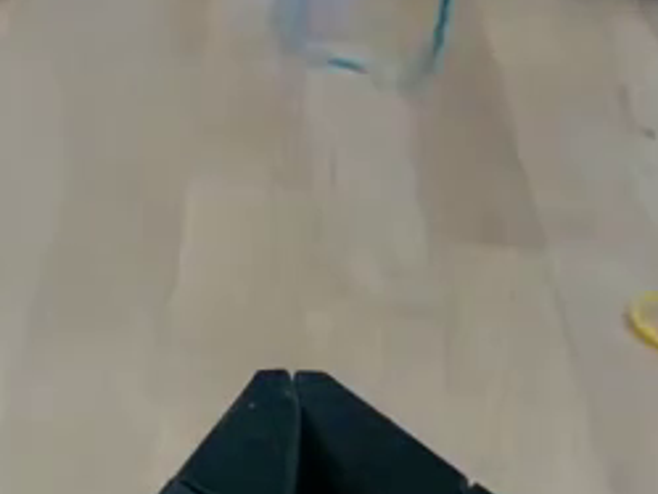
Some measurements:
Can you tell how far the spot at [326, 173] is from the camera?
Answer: Looks like 356 millimeters.
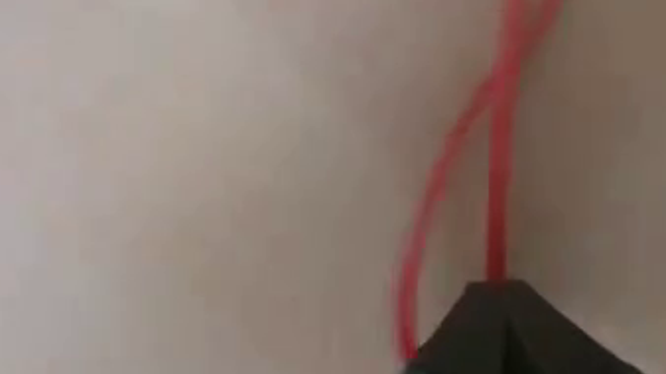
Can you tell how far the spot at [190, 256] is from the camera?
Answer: Looks like 107 millimeters.
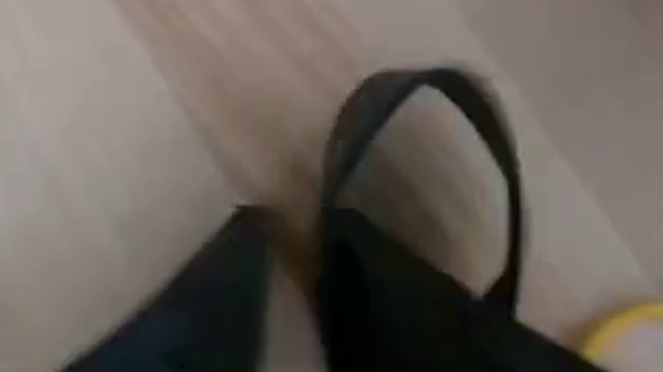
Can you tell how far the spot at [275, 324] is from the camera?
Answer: Looks like 103 millimeters.
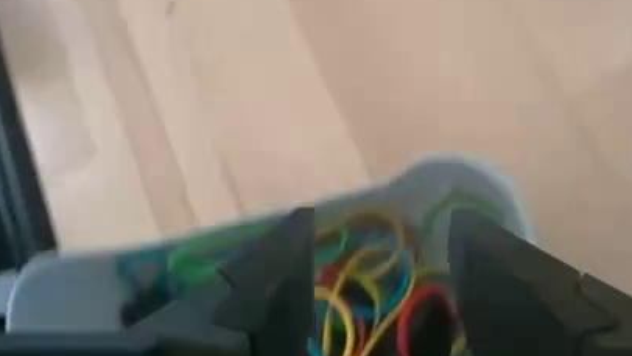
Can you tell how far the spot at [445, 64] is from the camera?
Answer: Looks like 231 millimeters.
